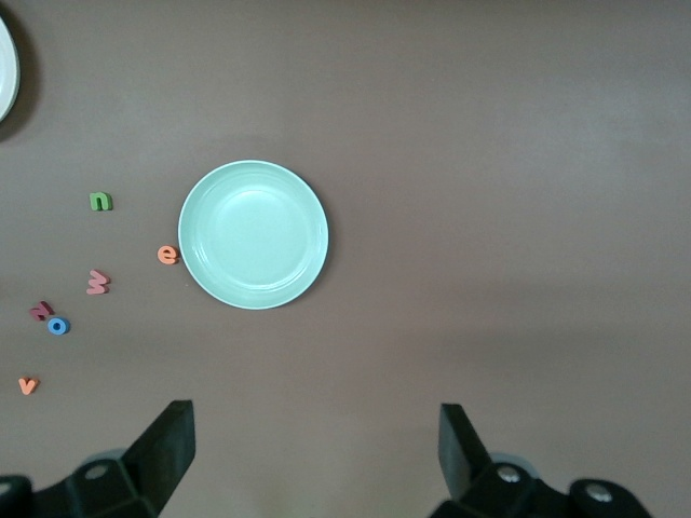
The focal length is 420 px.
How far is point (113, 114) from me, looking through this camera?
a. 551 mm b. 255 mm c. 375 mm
a.
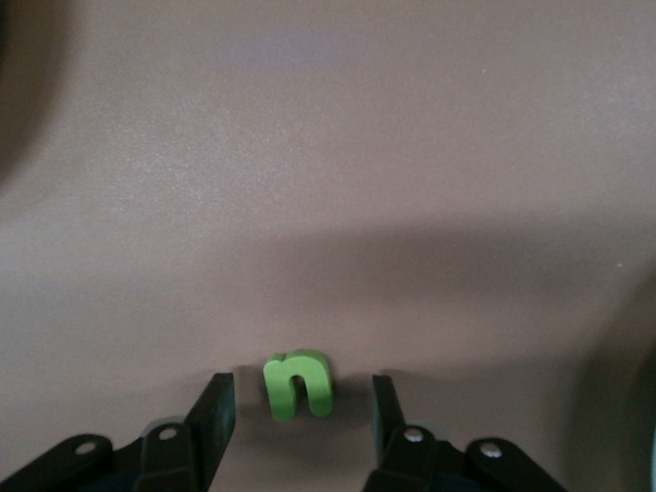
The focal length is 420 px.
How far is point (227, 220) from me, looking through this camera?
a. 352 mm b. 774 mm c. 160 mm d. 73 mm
c.
